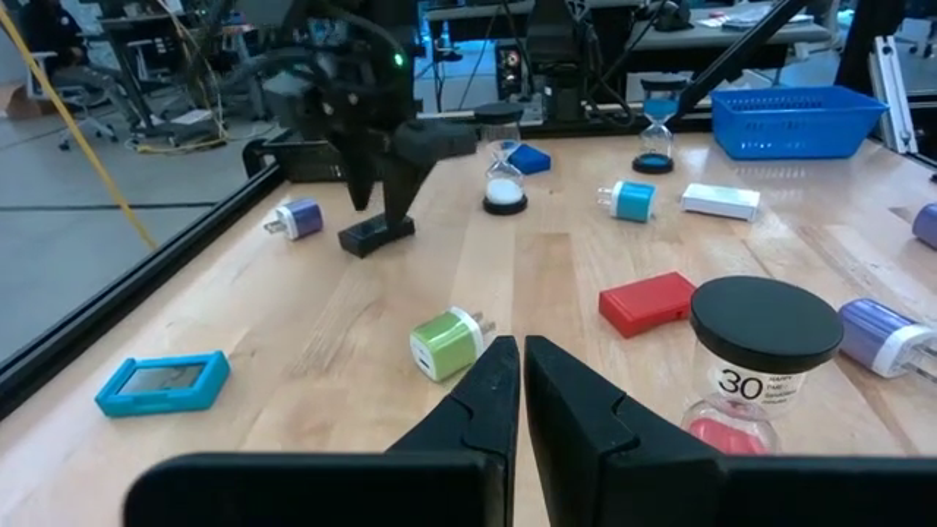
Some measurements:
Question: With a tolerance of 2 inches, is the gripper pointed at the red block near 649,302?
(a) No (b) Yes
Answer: a

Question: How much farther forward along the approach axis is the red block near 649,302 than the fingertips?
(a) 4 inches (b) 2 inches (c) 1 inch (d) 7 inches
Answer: d

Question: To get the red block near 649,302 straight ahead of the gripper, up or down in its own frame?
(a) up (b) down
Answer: b

